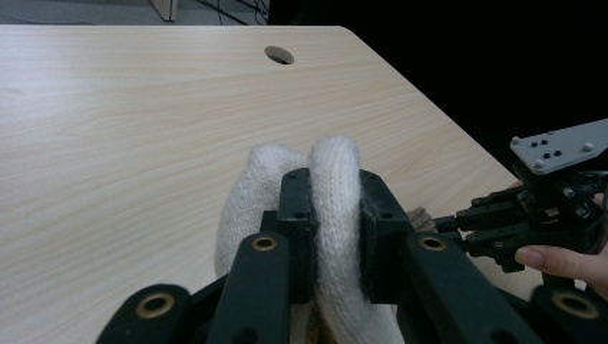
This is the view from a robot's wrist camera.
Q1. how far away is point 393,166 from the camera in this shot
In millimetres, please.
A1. About 416 mm

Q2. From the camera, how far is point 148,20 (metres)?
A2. About 1.537 m

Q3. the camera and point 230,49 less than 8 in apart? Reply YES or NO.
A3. NO

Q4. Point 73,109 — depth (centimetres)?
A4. About 28.7 cm

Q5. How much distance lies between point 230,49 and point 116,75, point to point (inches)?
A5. About 6.6 in

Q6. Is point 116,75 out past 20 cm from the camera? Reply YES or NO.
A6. YES

